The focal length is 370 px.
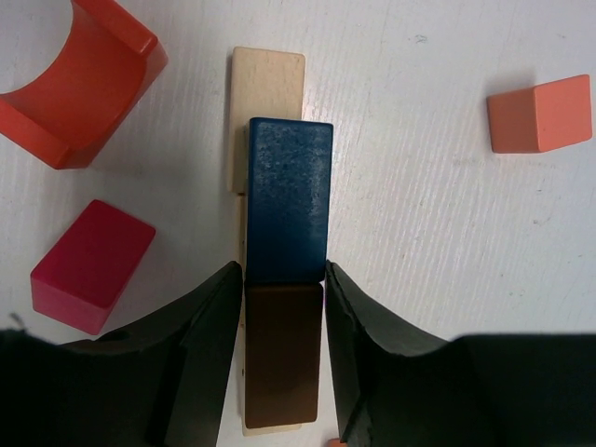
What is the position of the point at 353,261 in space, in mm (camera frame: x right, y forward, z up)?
(28, 188, -17)

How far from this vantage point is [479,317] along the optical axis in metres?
0.21

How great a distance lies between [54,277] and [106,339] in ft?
0.27

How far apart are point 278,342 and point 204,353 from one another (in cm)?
5.0

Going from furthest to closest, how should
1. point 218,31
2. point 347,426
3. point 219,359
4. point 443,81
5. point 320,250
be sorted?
point 443,81 > point 218,31 > point 320,250 > point 219,359 > point 347,426

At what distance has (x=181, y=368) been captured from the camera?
2.90 inches

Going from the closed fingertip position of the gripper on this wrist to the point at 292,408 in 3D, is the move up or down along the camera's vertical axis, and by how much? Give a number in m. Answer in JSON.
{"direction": "down", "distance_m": 0.055}

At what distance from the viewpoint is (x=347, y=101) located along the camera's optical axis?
6.77 inches

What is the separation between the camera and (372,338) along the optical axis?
0.241 feet

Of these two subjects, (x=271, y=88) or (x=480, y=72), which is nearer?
(x=271, y=88)

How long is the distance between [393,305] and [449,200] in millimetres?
64

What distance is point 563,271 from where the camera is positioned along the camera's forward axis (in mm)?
216

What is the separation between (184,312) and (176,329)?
1.2 centimetres

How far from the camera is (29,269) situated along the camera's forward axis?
158mm

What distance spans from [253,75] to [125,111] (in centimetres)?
5.4

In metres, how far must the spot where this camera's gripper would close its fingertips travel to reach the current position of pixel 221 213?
0.04

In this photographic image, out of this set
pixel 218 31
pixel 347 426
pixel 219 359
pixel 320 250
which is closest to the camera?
pixel 347 426

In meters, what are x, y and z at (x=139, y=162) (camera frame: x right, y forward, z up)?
(-0.070, 0.159, 0.029)

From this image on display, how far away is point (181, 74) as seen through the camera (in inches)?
6.13

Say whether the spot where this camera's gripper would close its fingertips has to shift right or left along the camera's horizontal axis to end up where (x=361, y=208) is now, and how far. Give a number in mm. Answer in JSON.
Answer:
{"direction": "right", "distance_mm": 38}

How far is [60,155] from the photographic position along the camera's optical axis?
12.6cm

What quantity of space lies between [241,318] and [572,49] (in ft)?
0.71

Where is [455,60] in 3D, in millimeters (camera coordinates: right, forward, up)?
(78, 179, 83)

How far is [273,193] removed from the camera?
128 mm

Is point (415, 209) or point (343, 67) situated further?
point (415, 209)

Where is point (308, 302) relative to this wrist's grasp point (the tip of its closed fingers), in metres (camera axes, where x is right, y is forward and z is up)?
(0.010, -0.013, -0.011)

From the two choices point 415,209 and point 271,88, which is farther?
point 415,209
